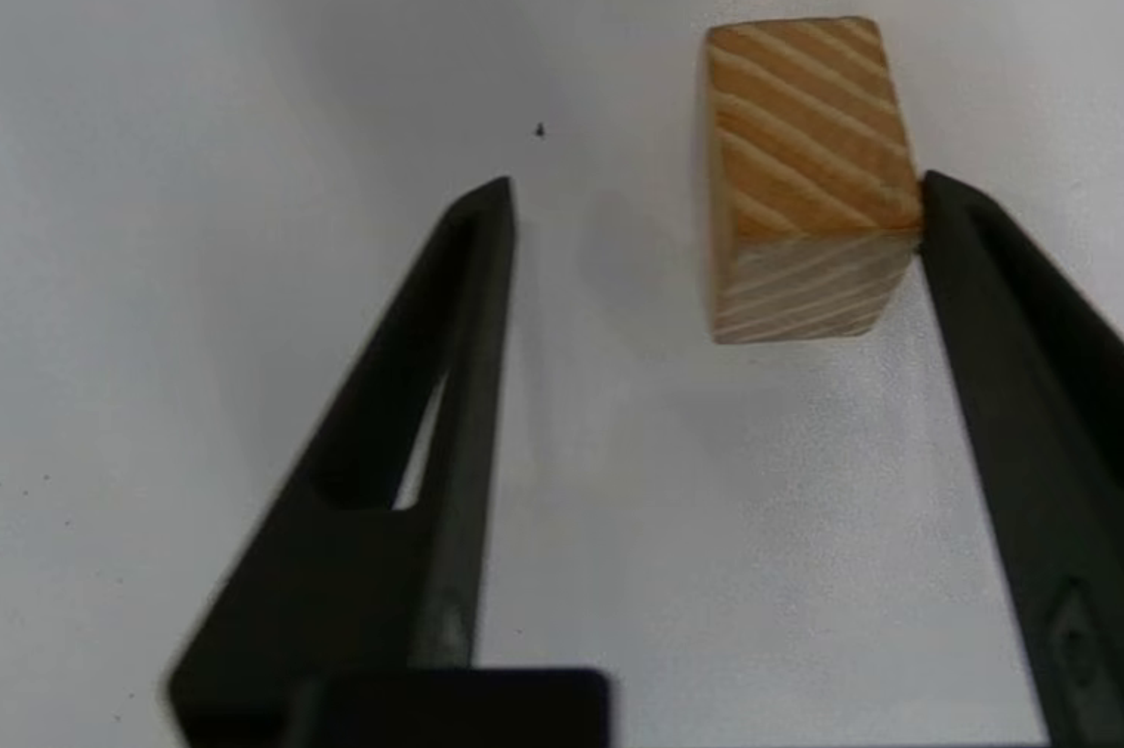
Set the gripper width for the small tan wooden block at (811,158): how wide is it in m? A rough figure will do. 0.03 meters
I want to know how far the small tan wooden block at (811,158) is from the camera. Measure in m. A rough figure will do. 0.12 meters
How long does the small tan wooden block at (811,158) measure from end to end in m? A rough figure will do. 0.05 meters
